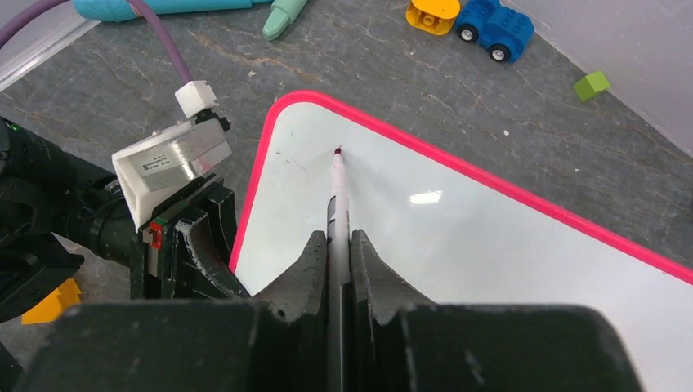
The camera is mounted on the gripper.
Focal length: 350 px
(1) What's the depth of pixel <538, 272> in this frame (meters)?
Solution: 0.189 meters
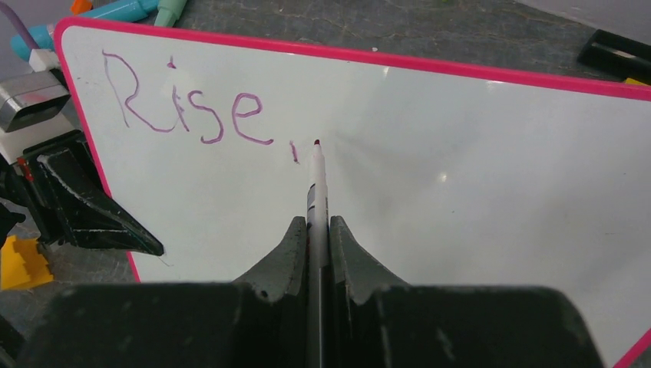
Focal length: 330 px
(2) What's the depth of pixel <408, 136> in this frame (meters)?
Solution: 0.191 meters
